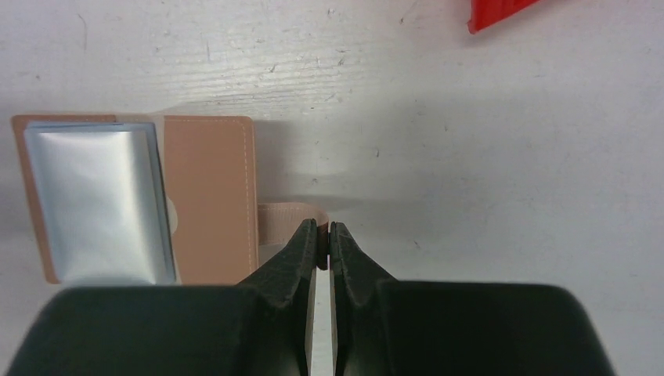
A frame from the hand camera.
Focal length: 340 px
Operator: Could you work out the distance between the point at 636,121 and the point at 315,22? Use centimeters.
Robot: 17.5 centimeters
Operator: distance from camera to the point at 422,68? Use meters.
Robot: 0.176 meters
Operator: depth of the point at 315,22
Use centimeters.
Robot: 17.4 centimeters
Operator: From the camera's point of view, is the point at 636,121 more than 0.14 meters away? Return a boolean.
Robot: true
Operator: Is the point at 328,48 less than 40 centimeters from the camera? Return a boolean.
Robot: true
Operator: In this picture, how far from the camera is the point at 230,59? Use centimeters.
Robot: 18.1 centimeters
